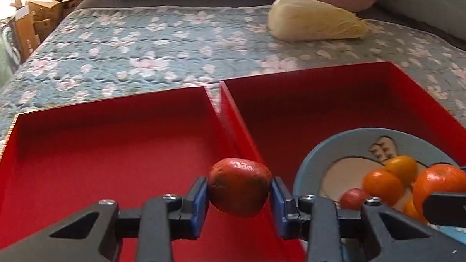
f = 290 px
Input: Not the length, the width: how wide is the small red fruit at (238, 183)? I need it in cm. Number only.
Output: 3.0
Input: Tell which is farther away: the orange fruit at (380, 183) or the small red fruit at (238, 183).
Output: orange fruit
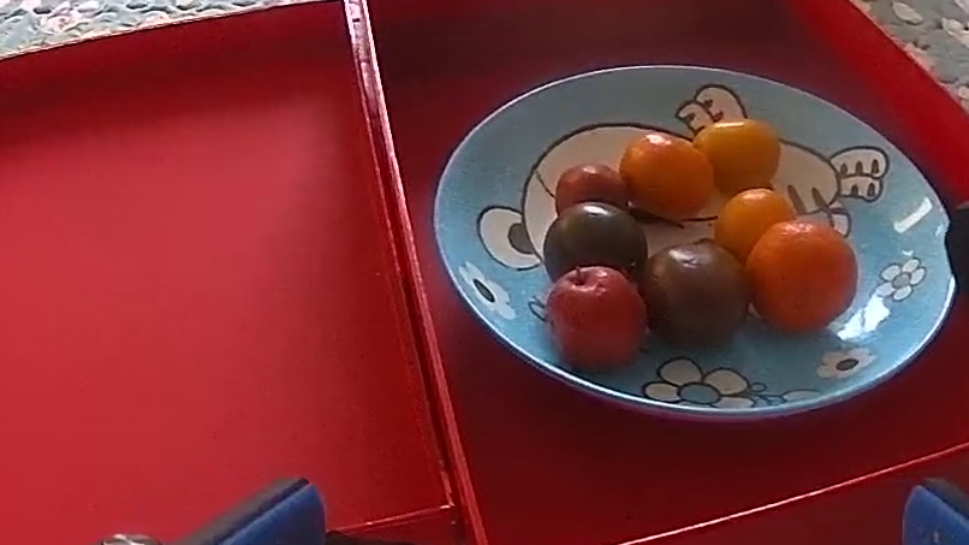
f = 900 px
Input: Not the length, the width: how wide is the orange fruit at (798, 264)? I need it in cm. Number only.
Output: 4.0
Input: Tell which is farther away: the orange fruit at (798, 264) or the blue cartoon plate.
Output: blue cartoon plate
